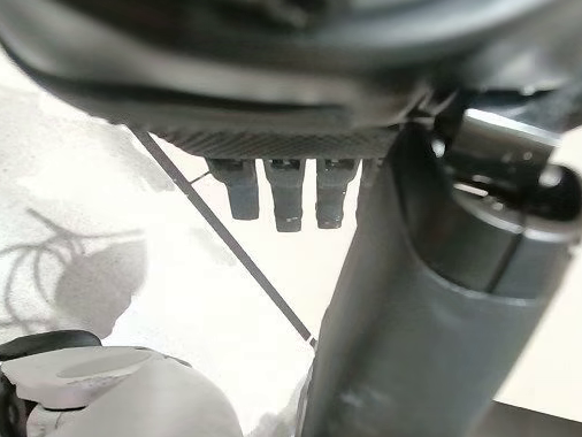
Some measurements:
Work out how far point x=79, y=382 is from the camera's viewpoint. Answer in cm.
25.2 centimetres.
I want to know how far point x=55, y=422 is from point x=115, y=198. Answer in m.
Roughly 0.431 metres in a straight line.
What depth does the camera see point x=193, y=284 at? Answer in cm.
63.3 centimetres, roughly.
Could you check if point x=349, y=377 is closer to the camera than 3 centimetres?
no
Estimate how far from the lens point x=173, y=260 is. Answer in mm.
Close to 628 millimetres.
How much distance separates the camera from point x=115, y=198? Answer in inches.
Point x=115, y=198 sits about 24.2 inches away.
